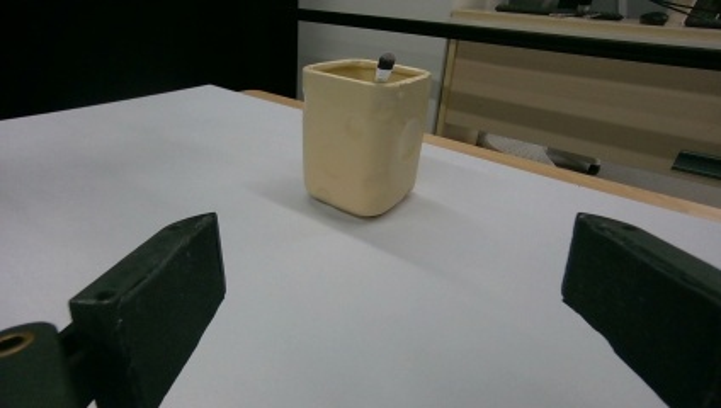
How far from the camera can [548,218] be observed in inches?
12.70

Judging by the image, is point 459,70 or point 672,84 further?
point 459,70

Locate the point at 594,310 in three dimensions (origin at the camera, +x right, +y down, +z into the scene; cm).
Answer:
(5.0, 2.3, 7.9)

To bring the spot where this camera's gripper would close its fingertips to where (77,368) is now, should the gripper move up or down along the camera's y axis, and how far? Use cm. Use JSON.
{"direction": "down", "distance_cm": 1.9}

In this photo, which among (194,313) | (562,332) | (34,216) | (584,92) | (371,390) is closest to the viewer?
(194,313)

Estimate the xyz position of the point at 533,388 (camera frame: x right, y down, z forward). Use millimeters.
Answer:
(84, 90, 178)

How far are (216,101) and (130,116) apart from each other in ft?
0.429

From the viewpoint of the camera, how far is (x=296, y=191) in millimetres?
340

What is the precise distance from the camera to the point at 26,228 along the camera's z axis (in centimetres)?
26.6

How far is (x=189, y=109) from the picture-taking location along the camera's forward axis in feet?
1.757

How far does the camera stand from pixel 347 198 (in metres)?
0.295

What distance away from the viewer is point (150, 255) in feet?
0.230

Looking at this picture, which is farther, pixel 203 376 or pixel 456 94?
pixel 456 94

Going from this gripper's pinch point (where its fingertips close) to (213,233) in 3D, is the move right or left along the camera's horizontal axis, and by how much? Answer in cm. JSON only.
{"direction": "left", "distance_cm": 4.3}

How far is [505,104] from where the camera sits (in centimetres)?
141.1

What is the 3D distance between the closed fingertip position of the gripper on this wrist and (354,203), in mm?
182

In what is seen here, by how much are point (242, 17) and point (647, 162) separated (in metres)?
1.417

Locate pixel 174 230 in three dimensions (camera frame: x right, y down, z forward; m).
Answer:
(-0.040, 0.006, 0.080)

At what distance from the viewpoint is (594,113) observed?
125.3 cm

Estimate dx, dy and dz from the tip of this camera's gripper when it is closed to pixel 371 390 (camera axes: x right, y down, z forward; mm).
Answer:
(-3, 81, 61)

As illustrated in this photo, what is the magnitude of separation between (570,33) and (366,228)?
1.218 meters

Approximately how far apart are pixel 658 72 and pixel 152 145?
4.488ft

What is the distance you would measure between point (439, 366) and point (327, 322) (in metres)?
0.064

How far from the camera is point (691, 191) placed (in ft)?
4.955

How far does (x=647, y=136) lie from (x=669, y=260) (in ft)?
4.770

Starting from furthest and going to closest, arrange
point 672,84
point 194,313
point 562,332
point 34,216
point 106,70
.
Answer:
point 672,84 > point 106,70 > point 34,216 > point 562,332 > point 194,313

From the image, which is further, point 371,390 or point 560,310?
point 560,310
